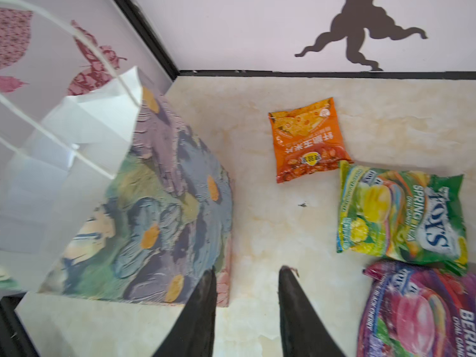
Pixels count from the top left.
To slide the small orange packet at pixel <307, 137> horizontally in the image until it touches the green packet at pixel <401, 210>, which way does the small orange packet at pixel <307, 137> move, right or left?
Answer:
right
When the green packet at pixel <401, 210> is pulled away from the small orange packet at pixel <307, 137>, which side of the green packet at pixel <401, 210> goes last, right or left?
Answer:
left
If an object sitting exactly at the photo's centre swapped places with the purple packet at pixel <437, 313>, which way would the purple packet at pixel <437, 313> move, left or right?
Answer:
left
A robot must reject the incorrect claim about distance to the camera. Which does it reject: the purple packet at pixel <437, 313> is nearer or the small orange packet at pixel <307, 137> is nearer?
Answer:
the small orange packet is nearer
